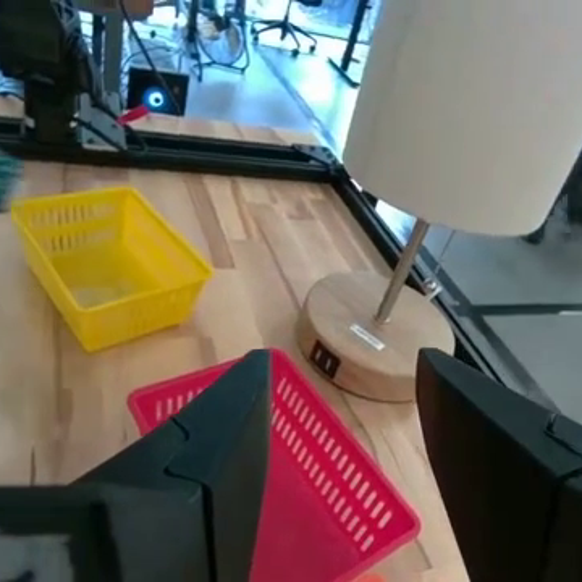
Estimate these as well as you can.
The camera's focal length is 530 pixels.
**I want to know the distance between the gripper fingertips and the yellow basket seen at column 120, row 272. Answer in a sentence.**
The straight-line distance between the gripper tips and the yellow basket seen at column 120, row 272 is 41.9 centimeters.

**How far ahead, along the approach direction, is the red basket seen at column 338, row 519 from the gripper fingers? Answer in a sentence.**
The forward distance from the fingertips along the approach axis to the red basket seen at column 338, row 519 is 16.4 centimeters.

**up or down, gripper frame, gripper line to the red basket seen at column 338, row 519, how far
Answer in a sentence.**
Viewed through the wrist-mounted camera, the red basket seen at column 338, row 519 is displaced vertically from the gripper's boresight by 19.8 centimeters down.

